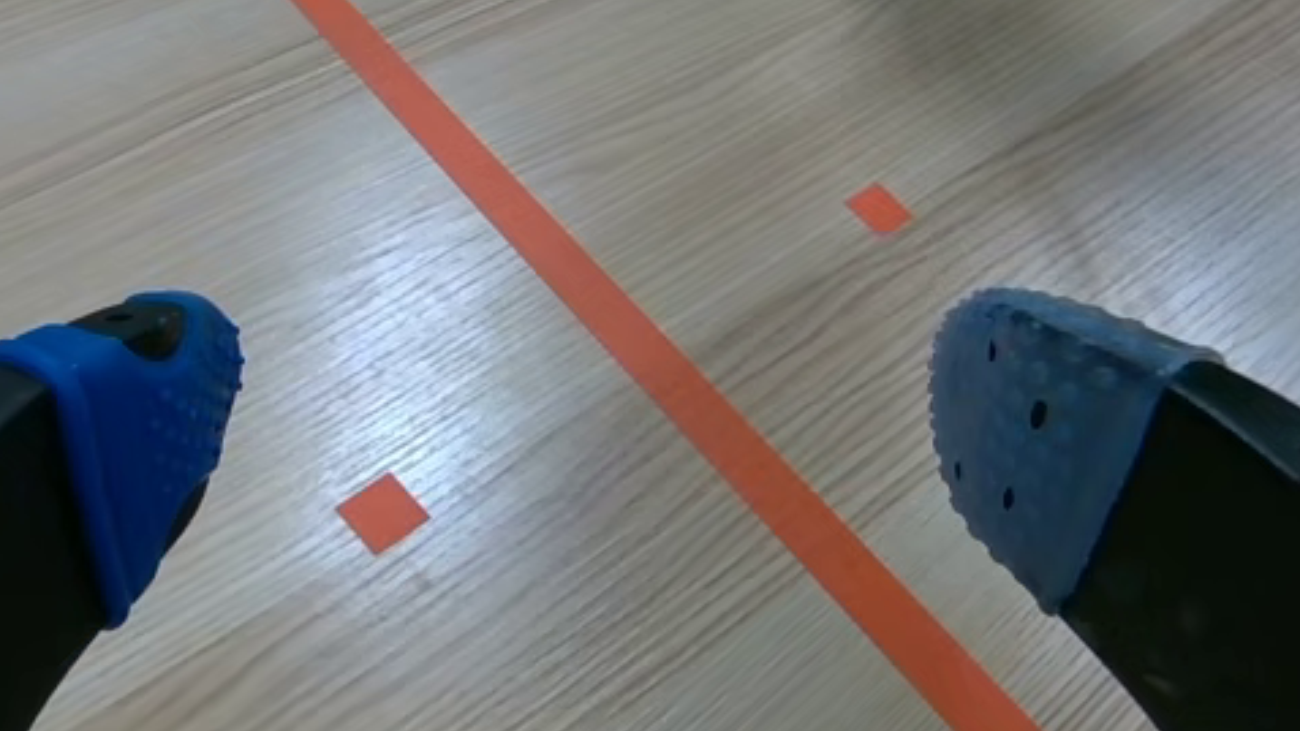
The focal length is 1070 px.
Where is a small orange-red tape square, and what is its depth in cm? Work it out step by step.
Position in the image: (387, 509)
Opposite edges: (353, 534), (410, 492)
Size in pixels = √((410 - 353)² + (534 - 492)²) = 71 px
True size ≈ 2.0 cm
Depth = focal length · true size / size in pixels = 1070 · 2.0 / 71 = 30.1 cm
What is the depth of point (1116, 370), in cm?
9.0
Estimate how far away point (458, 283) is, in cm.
36.1
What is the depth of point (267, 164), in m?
0.388
